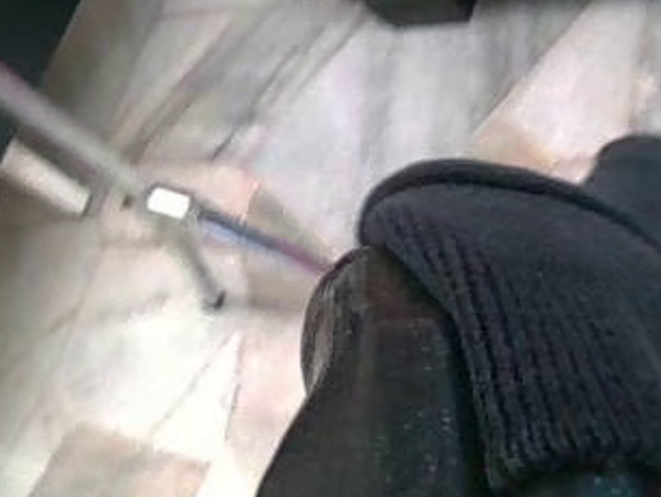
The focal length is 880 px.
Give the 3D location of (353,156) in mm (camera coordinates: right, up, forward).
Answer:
(27, 111, 1056)

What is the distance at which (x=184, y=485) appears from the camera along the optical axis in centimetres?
102.0

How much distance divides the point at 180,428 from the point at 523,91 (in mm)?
556

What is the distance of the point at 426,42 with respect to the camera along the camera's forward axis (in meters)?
1.050

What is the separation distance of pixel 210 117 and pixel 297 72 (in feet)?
0.491

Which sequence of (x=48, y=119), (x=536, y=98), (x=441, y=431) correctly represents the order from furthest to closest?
(x=536, y=98) > (x=48, y=119) > (x=441, y=431)

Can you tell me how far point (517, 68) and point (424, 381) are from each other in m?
0.944

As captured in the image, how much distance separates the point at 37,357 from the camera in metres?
1.246

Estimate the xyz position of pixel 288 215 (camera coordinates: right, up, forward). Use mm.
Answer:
(-51, 41, 1086)

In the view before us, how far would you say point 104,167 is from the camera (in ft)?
2.382

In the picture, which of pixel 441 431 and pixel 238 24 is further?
pixel 238 24

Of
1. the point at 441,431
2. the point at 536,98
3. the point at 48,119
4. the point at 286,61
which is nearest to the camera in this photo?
the point at 441,431

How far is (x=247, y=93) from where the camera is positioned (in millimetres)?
1205

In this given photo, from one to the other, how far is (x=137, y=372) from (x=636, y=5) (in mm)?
737

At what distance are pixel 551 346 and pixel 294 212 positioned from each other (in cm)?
101.8

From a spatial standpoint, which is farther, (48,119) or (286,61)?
(286,61)

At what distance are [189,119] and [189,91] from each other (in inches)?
1.92

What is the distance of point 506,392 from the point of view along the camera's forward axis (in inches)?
2.41

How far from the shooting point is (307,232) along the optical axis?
1.057 metres

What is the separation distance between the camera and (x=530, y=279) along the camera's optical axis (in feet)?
0.234

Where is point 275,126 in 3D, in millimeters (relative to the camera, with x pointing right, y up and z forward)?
(-71, 159, 1152)

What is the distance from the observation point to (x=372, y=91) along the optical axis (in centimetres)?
107.4
